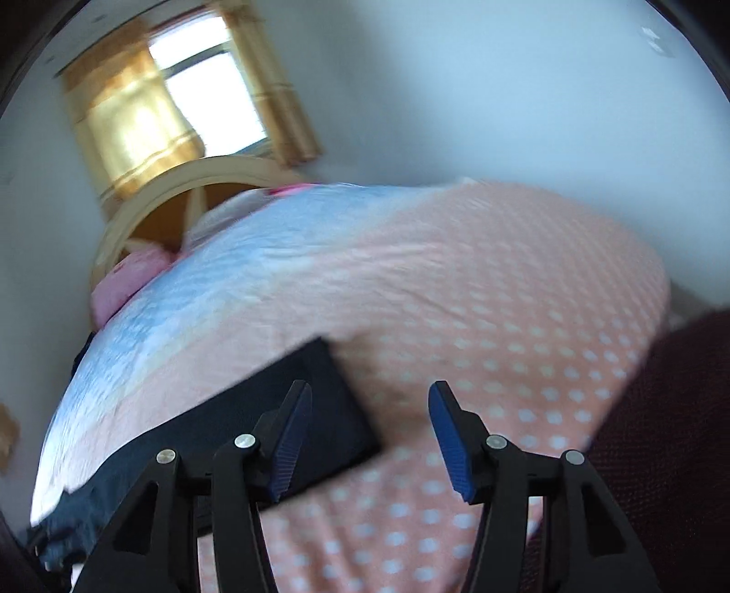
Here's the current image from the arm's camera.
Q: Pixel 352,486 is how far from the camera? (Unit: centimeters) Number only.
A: 16.0
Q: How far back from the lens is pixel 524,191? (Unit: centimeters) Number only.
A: 40.5
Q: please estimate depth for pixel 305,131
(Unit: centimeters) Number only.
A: 156.1
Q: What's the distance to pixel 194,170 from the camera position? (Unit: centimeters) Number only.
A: 136.8
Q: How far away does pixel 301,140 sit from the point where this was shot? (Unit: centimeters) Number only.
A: 157.5
